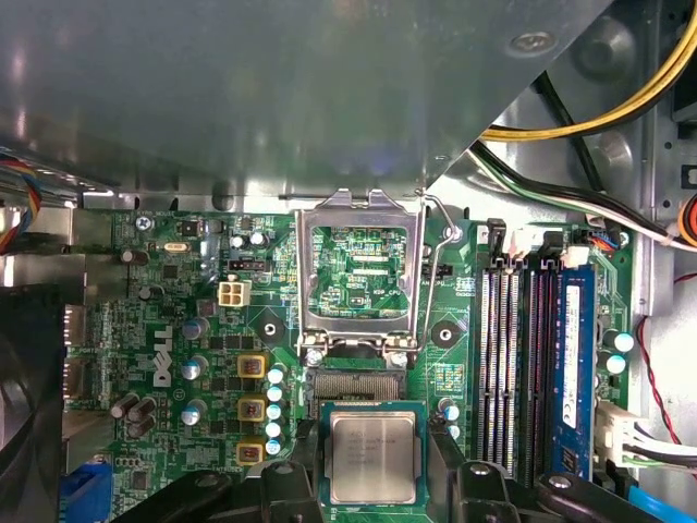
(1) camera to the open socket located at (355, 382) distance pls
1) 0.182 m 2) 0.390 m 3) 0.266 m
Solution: 1)
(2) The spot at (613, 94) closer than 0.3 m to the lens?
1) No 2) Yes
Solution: 2)
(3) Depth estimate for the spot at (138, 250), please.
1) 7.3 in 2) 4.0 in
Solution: 1)
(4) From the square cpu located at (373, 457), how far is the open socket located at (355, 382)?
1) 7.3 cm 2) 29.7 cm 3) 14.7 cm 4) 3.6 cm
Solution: 4)
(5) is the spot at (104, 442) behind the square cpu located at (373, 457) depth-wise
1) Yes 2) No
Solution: 1)
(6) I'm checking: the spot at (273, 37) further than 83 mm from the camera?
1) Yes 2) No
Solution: 2)
